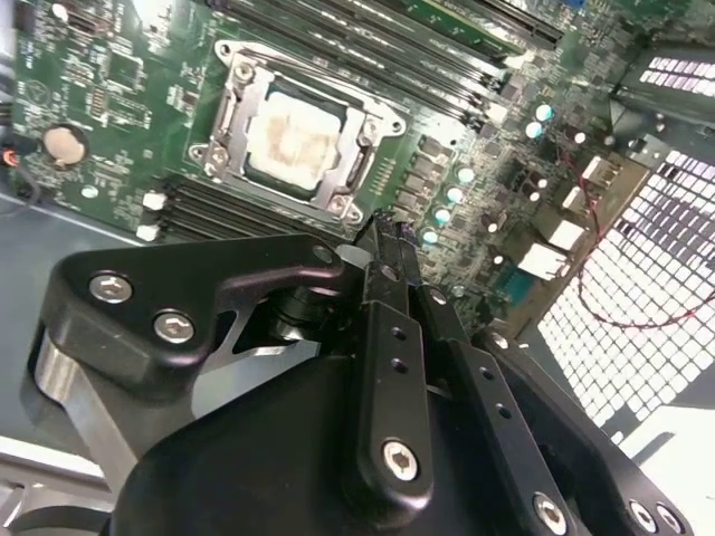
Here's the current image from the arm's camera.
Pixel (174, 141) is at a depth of 0.239m.
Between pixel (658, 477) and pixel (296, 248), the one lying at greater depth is pixel (658, 477).
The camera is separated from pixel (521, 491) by 0.065m.
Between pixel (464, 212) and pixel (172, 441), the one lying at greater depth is pixel (464, 212).
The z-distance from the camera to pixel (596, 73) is 0.222m.
